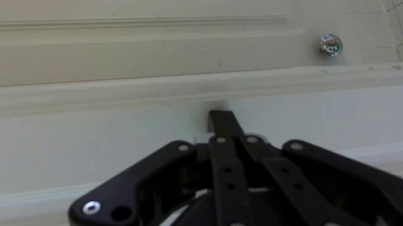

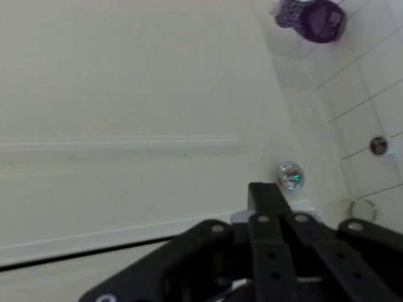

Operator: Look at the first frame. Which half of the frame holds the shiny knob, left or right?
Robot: Right.
